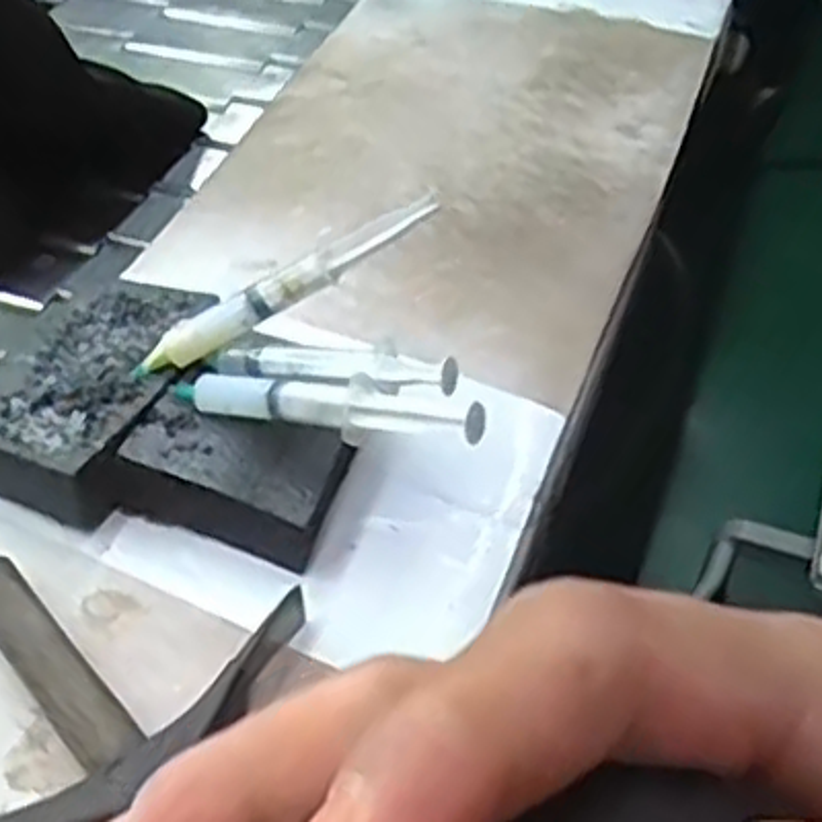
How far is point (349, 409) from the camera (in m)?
0.460
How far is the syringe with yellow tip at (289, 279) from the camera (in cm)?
50.2
